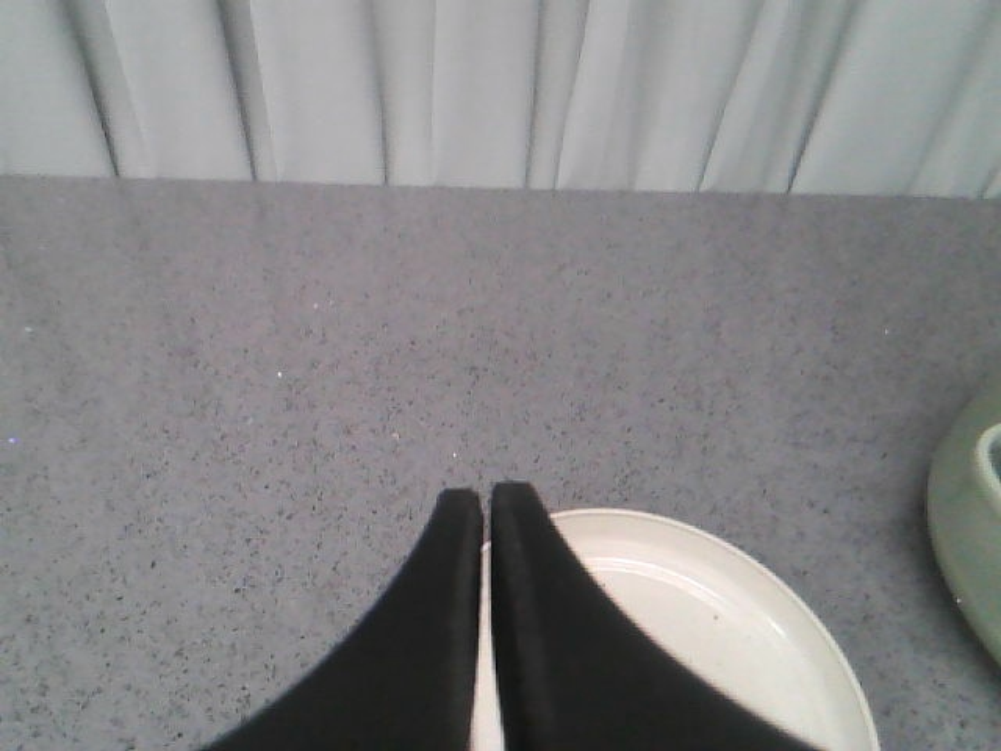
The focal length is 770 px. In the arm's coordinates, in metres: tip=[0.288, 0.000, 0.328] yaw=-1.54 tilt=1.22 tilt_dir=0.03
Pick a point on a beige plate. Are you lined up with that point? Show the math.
Beige plate: pixel (753, 626)
Spot straight below the gripper: below the picture
Offset right in the picture ≈ 0.136 m
Offset up in the picture ≈ 0.114 m
Picture right, in the arm's axes = (cos(yaw), sin(yaw)) = (cos(-1.54), sin(-1.54)) = (0.031, -1.000)
Picture up, in the arm's axes = (-sin(yaw), cos(yaw)) = (1.000, 0.031)
Move = offset right × picture right + offset up × picture up = 0.136 × (0.031, -1.000) + 0.114 × (1.000, 0.031) = (0.118, -0.132) m
Goal = tip + move = (0.288, 0.000) + (0.118, -0.132) = (0.406, -0.132) m
Length of the move = √(0.118² + (-0.132)²) = 0.177 m
Lined up (within 0.02 m)? 0.177 ≥ 0.02, so no
